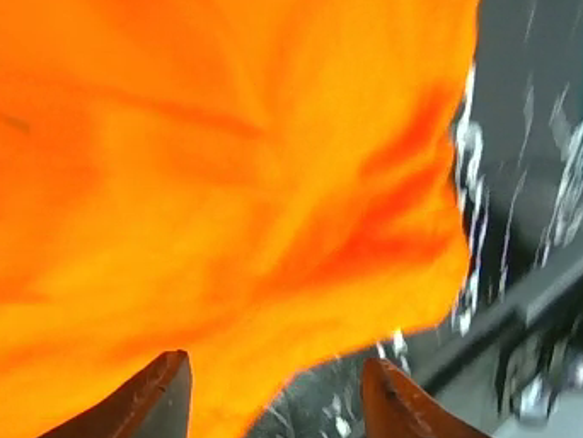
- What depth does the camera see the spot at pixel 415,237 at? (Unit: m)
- Seen from the camera, the spot at pixel 415,237 lies at a depth of 0.278 meters.
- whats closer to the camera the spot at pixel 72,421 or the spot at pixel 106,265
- Between the spot at pixel 72,421 and the spot at pixel 106,265, the one more in the foreground is the spot at pixel 72,421.
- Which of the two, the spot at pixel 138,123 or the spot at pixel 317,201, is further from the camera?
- Seen from the camera, of the spot at pixel 138,123 and the spot at pixel 317,201 the further one is the spot at pixel 317,201.
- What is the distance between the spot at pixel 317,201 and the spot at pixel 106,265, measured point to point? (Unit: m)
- distance from the spot at pixel 317,201 to the spot at pixel 106,265 is roughly 0.086 meters
